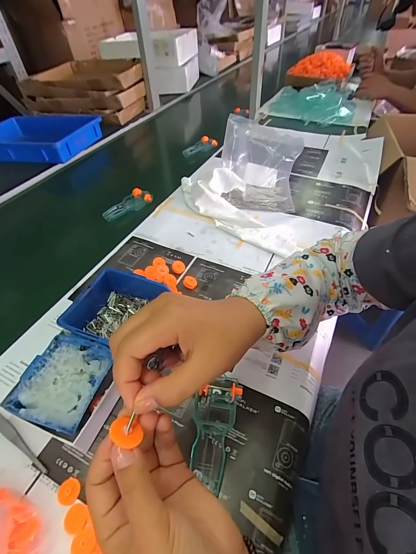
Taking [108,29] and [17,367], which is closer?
[17,367]

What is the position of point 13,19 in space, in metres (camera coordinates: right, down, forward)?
(-1.327, -1.754, 1.899)

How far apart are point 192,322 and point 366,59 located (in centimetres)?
140.3

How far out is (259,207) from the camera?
62.0 centimetres

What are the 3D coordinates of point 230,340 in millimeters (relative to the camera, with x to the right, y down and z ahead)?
(17, 49, 215)

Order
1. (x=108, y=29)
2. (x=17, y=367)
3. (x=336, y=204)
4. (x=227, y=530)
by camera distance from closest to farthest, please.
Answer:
(x=227, y=530), (x=17, y=367), (x=336, y=204), (x=108, y=29)

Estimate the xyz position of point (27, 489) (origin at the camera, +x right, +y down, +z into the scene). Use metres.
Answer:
(-0.187, 0.220, 0.289)

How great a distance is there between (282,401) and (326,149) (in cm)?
75.6

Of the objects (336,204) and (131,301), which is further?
(336,204)

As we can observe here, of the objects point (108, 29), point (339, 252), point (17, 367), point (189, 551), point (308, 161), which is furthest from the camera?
point (108, 29)

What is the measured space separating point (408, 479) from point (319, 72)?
58.99 inches

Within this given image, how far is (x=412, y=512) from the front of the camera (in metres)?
0.167

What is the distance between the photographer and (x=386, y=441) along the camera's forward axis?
0.653ft

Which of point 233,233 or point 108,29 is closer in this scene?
point 233,233

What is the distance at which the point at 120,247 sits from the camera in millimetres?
547

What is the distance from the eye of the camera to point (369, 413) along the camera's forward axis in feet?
0.708

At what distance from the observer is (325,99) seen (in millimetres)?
964

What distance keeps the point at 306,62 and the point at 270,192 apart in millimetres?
960

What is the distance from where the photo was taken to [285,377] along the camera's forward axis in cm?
36.7

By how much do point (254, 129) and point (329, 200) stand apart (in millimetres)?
268

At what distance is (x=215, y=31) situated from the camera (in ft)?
5.824

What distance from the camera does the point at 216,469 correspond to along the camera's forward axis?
0.300 meters

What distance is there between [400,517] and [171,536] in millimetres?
138
